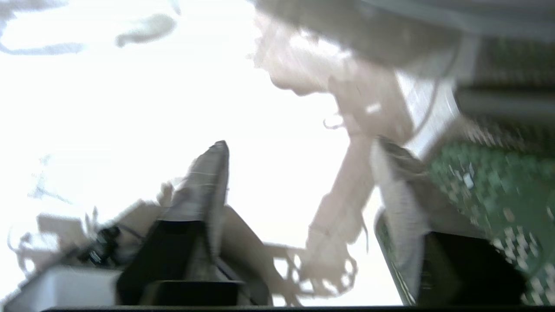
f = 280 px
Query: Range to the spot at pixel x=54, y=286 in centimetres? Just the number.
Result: 40.5
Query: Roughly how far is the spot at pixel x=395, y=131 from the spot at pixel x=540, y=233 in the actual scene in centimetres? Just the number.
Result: 31.7
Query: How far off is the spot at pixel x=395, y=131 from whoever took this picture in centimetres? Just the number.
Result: 60.5
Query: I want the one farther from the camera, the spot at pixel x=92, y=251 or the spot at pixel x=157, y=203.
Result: spot at pixel x=157, y=203
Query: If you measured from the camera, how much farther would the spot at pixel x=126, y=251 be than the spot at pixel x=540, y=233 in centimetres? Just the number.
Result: 13.8
